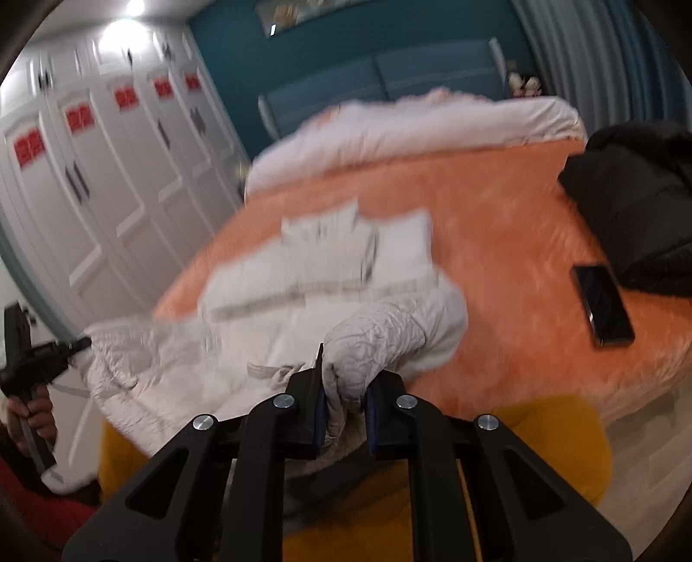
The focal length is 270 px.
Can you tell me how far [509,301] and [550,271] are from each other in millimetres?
102

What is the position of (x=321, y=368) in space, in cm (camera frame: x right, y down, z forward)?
(-0.9, 3.4, 9.7)

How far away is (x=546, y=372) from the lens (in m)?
0.231

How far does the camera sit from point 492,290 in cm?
35.5

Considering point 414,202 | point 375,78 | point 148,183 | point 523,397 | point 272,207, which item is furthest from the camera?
point 375,78

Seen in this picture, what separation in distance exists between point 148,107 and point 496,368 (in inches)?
84.84

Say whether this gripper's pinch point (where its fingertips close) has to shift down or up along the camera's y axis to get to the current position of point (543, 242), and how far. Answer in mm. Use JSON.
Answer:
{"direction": "up", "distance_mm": 106}

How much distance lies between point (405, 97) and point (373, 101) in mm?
235

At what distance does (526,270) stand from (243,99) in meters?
2.430

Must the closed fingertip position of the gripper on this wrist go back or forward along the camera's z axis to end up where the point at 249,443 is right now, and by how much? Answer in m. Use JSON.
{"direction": "back", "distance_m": 0.072}

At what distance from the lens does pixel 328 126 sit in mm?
1110

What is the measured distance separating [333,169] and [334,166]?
21 mm

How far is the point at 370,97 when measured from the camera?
5.105 ft

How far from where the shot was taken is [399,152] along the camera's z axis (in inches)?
38.22

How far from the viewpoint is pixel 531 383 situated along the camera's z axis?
232 millimetres

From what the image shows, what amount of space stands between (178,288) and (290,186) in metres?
0.736

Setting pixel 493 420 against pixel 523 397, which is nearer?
pixel 493 420

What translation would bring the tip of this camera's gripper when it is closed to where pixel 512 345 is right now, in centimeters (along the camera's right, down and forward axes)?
(20.7, 4.5, 14.9)

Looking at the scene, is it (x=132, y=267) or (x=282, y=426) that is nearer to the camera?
(x=282, y=426)

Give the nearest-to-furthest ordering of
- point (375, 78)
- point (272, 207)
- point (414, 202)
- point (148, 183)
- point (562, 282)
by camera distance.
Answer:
point (562, 282)
point (414, 202)
point (272, 207)
point (148, 183)
point (375, 78)

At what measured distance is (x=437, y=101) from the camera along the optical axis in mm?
1234

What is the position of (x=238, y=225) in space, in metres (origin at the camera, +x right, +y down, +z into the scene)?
(-0.453, -0.235, 1.050)

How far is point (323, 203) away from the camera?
870 mm

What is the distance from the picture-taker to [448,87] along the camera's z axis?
4.454ft

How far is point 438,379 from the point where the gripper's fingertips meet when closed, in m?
0.205

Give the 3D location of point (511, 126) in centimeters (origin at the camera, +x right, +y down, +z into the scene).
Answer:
(66.3, -61.2, 77.4)

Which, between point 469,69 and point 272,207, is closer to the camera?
point 272,207
